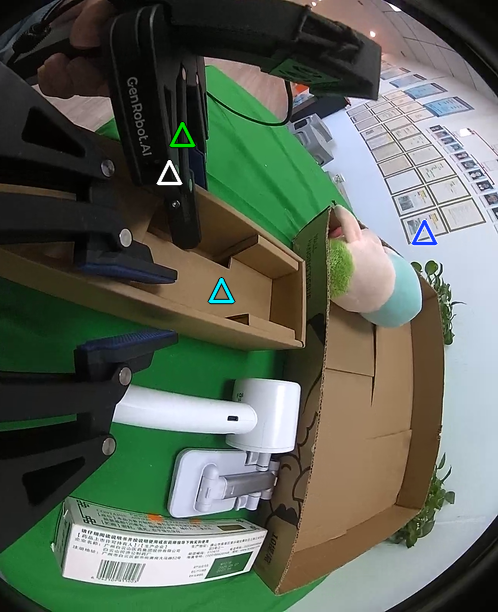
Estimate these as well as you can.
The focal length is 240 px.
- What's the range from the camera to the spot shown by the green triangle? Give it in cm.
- Its depth is about 9.1 cm.
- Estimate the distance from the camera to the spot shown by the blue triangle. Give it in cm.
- Around 121.6 cm.
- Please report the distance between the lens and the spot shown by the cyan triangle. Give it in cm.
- Depth: 17.2 cm.
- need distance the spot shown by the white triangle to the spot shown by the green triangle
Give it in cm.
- Just about 2.3 cm.
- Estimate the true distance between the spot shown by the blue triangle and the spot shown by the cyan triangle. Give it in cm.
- Just about 181.0 cm.
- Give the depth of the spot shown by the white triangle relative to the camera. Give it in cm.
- It's roughly 9.5 cm from the lens.
